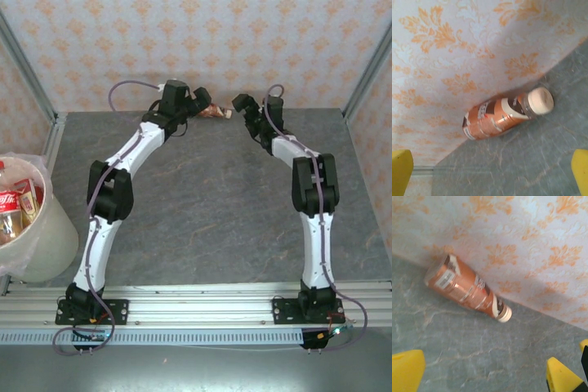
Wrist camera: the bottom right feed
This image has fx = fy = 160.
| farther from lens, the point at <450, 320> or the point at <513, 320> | point at <513, 320> |
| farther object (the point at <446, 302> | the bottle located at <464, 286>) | point at <446, 302> |
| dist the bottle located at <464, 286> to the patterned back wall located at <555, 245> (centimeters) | 14.3 |
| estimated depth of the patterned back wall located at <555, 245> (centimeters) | 22.0 |
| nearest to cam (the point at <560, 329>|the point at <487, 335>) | point at <487, 335> |
